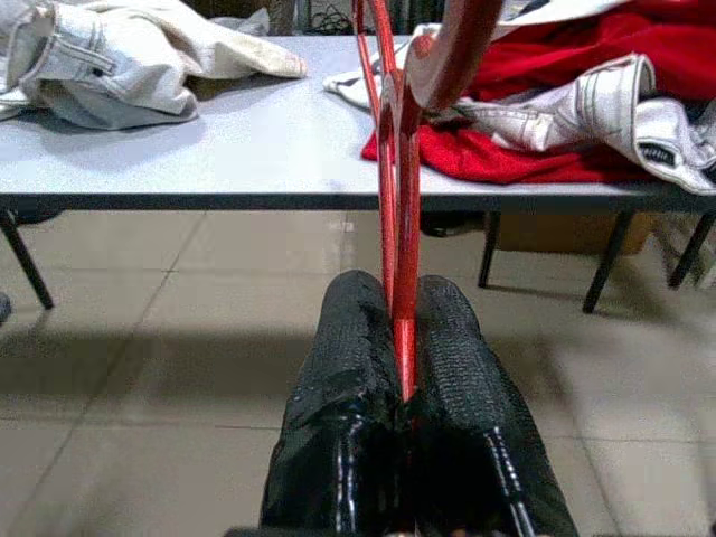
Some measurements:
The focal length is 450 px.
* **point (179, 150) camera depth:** 0.44m.
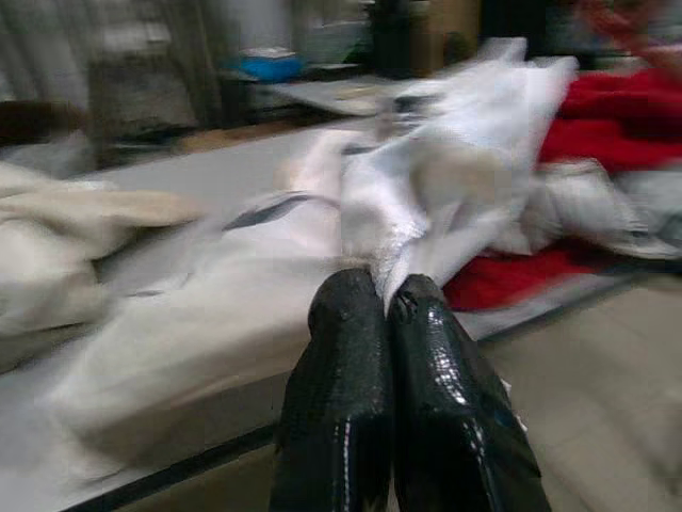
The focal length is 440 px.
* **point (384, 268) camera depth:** 0.09m.
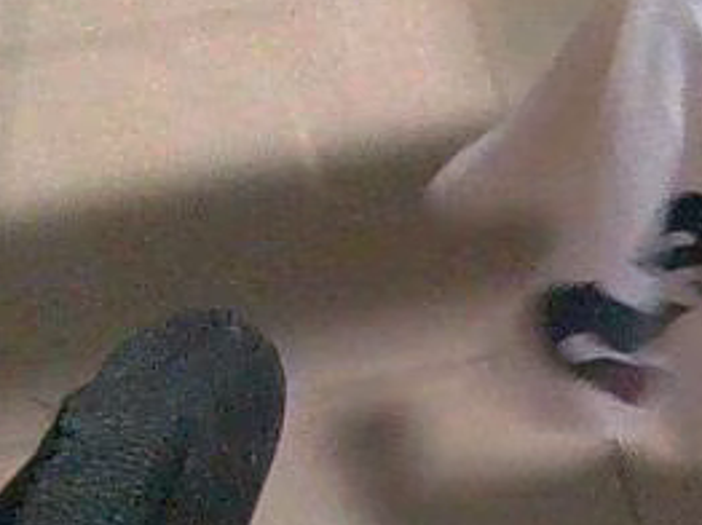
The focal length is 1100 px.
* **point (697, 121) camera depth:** 0.34m.
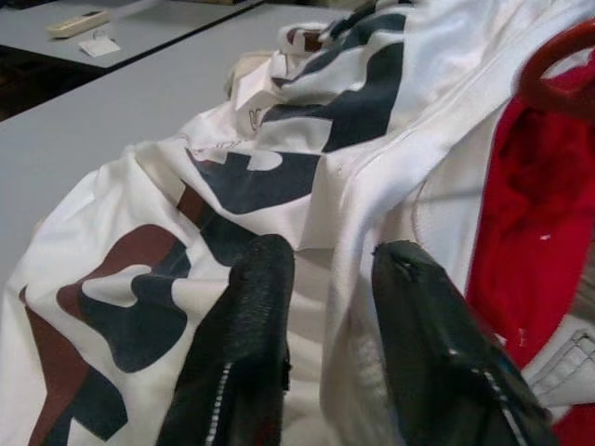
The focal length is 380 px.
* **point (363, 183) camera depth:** 0.11m.
